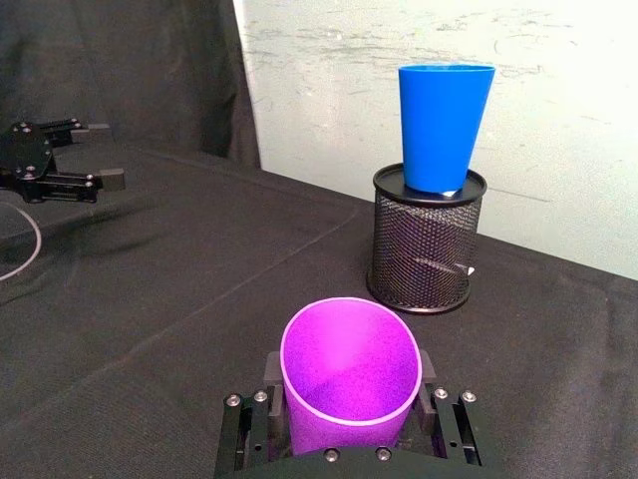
Input: whats closer to the camera the blue cup @ (444,126) or point (294,242)
Output: the blue cup @ (444,126)
Input: camera to point (303,164) distance pls
A rough figure will do.
Output: 97 cm
Input: Find the real distance, not the image one, between point (303,164) and the blue cup @ (444,126). A rough figure will do.
Output: 74 cm
